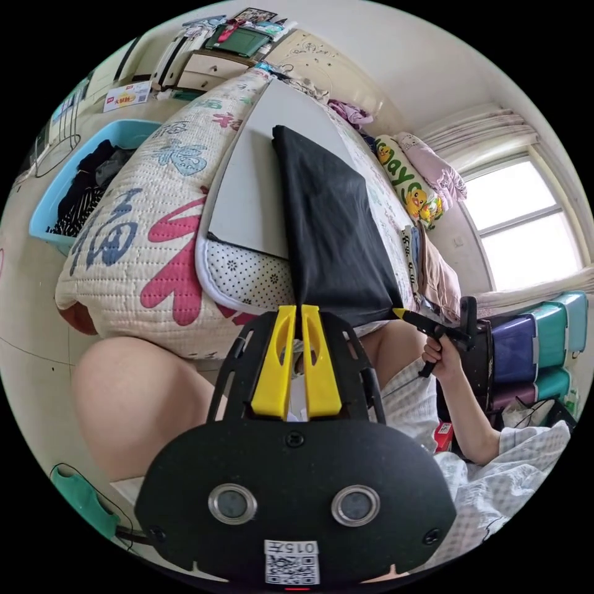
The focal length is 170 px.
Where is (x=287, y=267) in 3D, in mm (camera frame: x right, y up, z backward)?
(-13, 40, -196)

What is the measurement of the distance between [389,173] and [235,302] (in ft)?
5.496

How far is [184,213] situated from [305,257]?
0.443 feet

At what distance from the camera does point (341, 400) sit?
0.205 feet

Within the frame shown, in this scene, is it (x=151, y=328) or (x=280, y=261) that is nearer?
(x=151, y=328)

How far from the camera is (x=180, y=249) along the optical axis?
0.420ft

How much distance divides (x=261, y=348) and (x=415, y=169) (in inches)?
66.50

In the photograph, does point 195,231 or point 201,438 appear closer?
point 201,438

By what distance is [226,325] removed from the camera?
17.5 cm

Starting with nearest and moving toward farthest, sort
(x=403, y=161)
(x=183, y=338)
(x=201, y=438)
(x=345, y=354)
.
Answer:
(x=201, y=438)
(x=345, y=354)
(x=183, y=338)
(x=403, y=161)

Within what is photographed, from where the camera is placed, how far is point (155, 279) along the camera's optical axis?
0.370 feet

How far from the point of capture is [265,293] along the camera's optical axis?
0.179 m

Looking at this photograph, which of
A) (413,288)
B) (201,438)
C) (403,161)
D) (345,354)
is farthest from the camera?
(403,161)

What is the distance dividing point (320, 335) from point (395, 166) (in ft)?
5.551

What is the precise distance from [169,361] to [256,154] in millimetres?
290

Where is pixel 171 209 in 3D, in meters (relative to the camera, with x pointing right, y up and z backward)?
(-0.121, 0.088, -0.123)

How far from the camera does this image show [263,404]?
61mm

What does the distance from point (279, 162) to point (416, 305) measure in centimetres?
66.4

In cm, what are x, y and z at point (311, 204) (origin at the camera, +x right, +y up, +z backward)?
(1.9, 14.4, -23.1)

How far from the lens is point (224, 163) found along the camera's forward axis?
0.167 meters

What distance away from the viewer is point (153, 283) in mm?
112

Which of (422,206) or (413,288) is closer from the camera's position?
(413,288)

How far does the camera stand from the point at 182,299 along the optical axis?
0.131 meters
